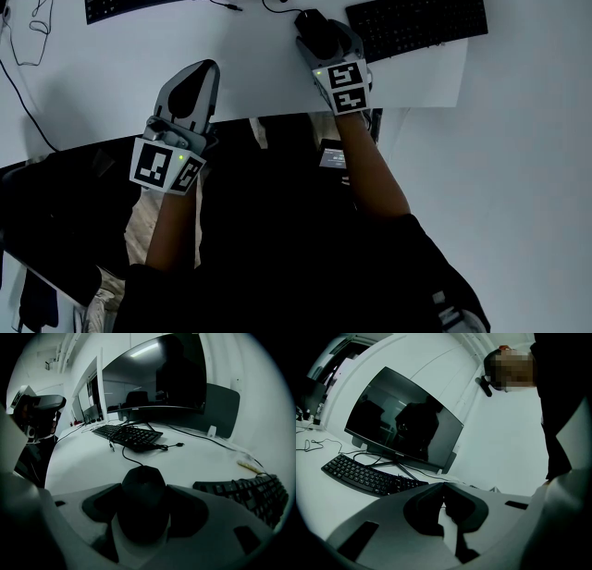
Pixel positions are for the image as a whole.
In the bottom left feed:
**Assess if the surface at x=203, y=437 is at a larger distance from the camera than the surface at x=111, y=394. (Y/N)**
N

**Work out how far the surface at x=150, y=454 is from the camera's viewpoint.**
about 19.0 cm

**If you measured straight from the surface at x=141, y=432 to the surface at x=203, y=437 with a ruler, what would you get?**
about 27.0 cm

